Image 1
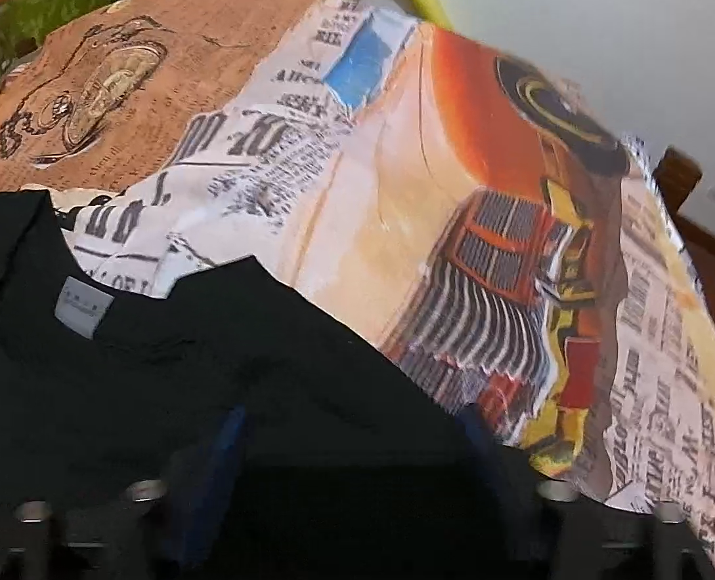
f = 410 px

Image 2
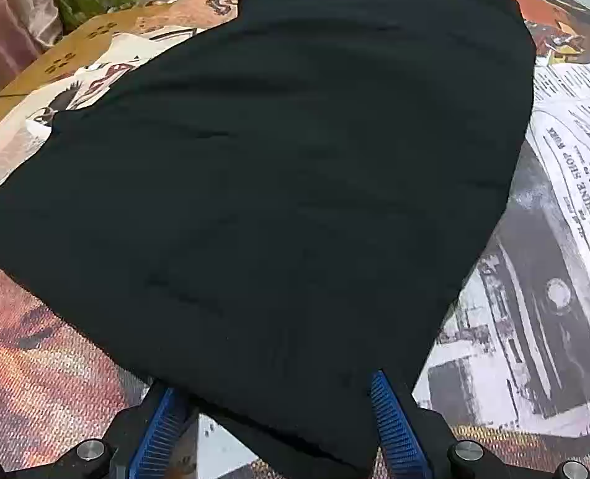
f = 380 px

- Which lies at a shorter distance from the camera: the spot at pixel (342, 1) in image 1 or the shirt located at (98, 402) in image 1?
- Looks like the shirt located at (98, 402) in image 1.
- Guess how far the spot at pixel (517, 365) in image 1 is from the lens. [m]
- Maybe 0.138 metres.
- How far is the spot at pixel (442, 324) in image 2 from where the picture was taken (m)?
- Looks like 0.127 metres.
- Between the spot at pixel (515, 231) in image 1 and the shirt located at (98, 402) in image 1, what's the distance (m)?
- The distance is about 0.229 metres.
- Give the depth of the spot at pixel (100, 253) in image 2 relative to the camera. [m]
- Approximately 0.131 metres.
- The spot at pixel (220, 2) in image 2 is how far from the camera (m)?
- The camera is 0.524 metres from the spot at pixel (220, 2) in image 2.
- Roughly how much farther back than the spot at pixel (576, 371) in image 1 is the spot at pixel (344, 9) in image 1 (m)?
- 0.217 metres more distance.
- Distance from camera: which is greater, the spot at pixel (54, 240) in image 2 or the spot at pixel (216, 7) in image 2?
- The spot at pixel (216, 7) in image 2, by depth.
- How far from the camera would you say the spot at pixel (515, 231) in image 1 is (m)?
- Depth: 0.231 metres.
